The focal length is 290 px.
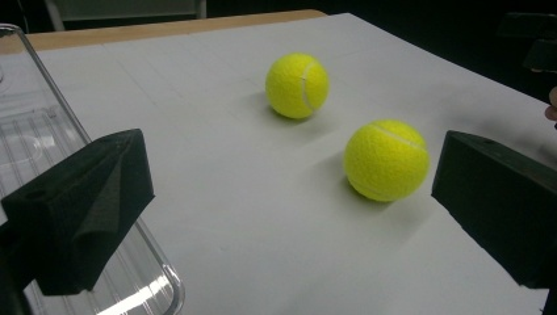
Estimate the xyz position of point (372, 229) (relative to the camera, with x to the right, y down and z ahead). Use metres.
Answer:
(0.074, 0.056, 0.224)

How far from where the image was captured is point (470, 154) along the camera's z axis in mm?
77

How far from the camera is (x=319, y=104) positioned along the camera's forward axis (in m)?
0.296

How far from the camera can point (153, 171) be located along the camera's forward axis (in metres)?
0.229

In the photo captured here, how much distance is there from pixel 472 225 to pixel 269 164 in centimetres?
19.1

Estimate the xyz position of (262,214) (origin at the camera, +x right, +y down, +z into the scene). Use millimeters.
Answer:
(-13, 43, 217)

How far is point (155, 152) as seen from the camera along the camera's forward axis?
244 mm

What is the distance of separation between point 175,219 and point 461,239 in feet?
0.739

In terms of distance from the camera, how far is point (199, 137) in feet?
0.880

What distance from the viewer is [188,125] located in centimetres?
27.8

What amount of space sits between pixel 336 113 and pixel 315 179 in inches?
4.68

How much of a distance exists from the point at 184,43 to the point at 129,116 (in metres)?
0.183

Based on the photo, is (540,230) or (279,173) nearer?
(540,230)

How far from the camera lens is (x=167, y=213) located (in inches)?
8.00

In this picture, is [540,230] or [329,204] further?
[329,204]

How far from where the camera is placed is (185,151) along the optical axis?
25.2cm

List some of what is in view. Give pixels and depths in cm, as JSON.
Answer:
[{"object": "tray wall", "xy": [59, 112], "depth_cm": 25.8}]

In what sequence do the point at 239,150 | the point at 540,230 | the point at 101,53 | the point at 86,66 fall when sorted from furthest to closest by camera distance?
the point at 101,53 → the point at 86,66 → the point at 239,150 → the point at 540,230
